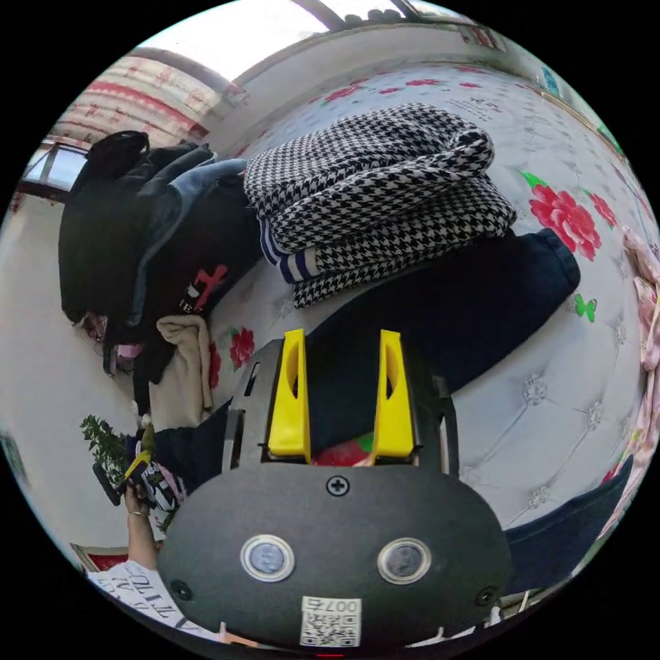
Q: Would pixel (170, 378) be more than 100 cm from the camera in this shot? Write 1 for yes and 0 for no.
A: 0
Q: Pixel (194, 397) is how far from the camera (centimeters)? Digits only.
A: 38.0
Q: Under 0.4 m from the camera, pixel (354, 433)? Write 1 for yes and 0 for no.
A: 1
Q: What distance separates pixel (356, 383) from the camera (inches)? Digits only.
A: 9.0
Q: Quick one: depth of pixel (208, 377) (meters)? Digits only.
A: 0.411
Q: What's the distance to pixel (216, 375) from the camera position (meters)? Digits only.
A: 0.402
